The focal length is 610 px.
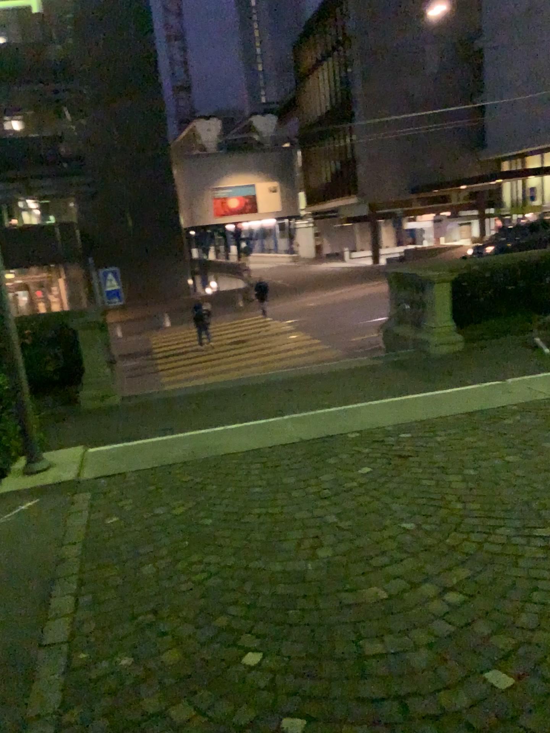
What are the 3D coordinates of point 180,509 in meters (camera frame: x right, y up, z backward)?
(-0.57, -0.92, -3.72)

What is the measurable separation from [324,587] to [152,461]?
87.2 inches

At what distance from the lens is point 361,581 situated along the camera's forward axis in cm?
277

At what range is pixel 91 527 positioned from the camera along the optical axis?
3.59 meters

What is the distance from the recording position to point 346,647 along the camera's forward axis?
2324 millimetres

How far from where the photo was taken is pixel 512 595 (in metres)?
2.54

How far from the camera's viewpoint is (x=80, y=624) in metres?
2.65

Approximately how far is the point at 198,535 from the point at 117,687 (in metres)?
1.16

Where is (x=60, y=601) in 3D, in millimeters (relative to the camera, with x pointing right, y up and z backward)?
(-994, -1130, -2842)

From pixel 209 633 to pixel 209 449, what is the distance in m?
2.30

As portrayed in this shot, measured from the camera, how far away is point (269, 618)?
255cm

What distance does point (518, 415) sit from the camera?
473 centimetres

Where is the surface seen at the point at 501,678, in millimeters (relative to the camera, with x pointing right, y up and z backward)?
(781, -1099, -2096)

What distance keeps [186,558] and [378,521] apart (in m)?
1.04

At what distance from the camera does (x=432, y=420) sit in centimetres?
489

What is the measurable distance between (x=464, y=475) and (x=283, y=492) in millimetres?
1120

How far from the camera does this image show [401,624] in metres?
2.43
